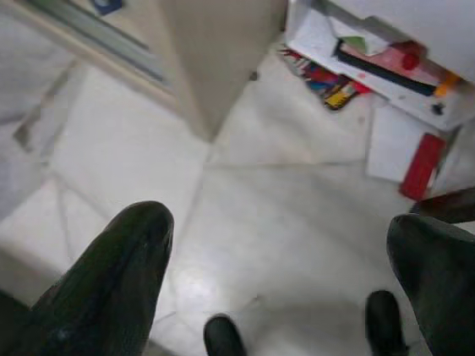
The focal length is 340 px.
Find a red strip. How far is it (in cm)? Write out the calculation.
Location: (422, 165)
Opposite edges: (409, 197), (436, 136)
Apparent span = √((436 - 409)² + (197 - 136)²) = 67 px
True span ≈ 13.0 cm
Depth = focal length · true span / apparent span = 340 · 13.0 / 67 = 66.0 cm
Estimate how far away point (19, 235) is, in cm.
67.9
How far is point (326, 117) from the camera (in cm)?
68.6
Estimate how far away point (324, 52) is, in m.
0.633
